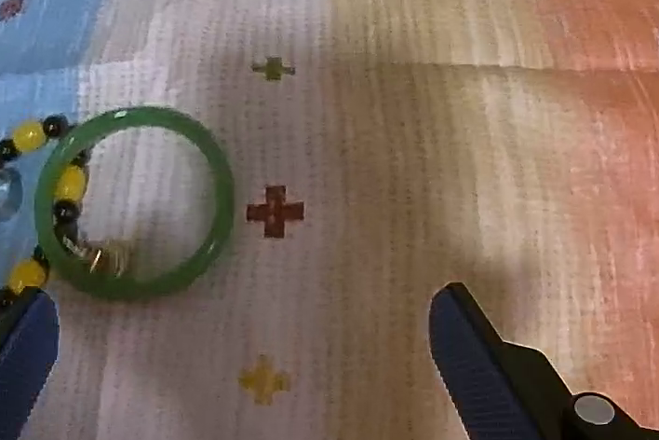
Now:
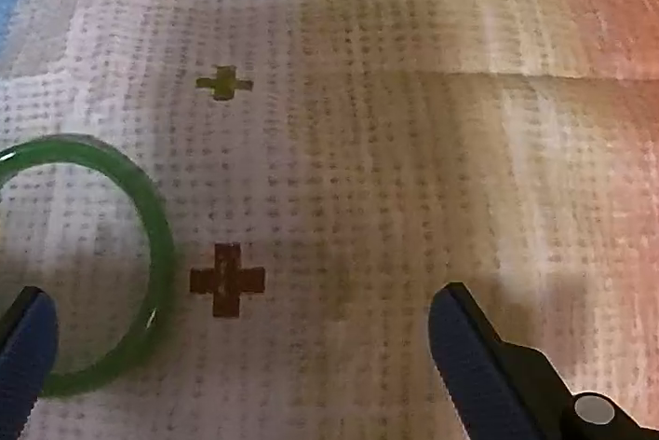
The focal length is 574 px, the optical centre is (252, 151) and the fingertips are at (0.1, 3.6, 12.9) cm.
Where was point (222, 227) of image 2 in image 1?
[272, 173]
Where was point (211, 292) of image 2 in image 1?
[263, 220]
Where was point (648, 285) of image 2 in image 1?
[600, 223]
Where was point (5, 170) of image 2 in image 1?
[95, 133]
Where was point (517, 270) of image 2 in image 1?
[491, 203]
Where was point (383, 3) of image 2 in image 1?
[392, 12]
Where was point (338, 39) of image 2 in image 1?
[358, 38]
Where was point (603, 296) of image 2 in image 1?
[562, 227]
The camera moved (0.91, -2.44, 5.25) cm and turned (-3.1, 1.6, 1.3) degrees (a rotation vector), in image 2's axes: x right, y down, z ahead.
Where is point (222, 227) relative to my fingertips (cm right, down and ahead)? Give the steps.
Match in image 1: (272, 173)
Lens distortion: small
Without the rotation = (272, 173) rotated by (3.1, -1.6, -1.3) degrees = (256, 142)
Shift in y = 142 − 227 = -85 px
Pixels from centre = 142 − 151 = -9 px
Depth = (focal length × move down − pixels from centre × move ahead) / shift = (574 × (-2.44) − (-9) × 5.25) / (-85) = (-1400.56 − (-47.25)) / (-85) = -1353.31 / (-85) = 15.9 cm
Right of the camera = (x − centre x) × depth / focal length = (222 − 252) × 15.9 / 574 = -0.8 cm
Down from the camera = (y − centre y) × depth / focal length = (227 − 151) × 15.9 / 574 = 2.1 cm
Offset = (right, down, depth) − fingertips = (-0.8, 2.1, 15.9) − (0.1, 3.6, 12.9) = (-0.9, -1.5, 3.0) cm
Is that point where the fingertips would close? no
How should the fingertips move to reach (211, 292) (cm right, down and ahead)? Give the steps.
Match in image 1: (263, 220)
Lens distortion: small
Without the rotation = (263, 220) rotated by (3.1, -1.6, -1.3) degrees = (248, 189)
Shift in y = 189 − 292 = -103 px
Pixels from centre = 189 − 151 = 38 px
Depth = (focal length × move down − pixels from centre × move ahead) / shift = (574 × (-2.44) − 38 × 5.25) / (-103) = (-1400.56 − 199.5) / (-103) = -1600.06 / (-103) = 15.5 cm
Right of the camera = (x − centre x) × depth / focal length = (211 − 252) × 15.5 / 574 = -1.1 cm
Down from the camera = (y − centre y) × depth / focal length = (292 − 151) × 15.5 / 574 = 3.8 cm
Offset = (right, down, depth) − fingertips = (-1.1, 3.8, 15.5) − (0.1, 3.6, 12.9) = (-1.2, 0.2, 2.6) cm
Is that point where the fingertips would close? no
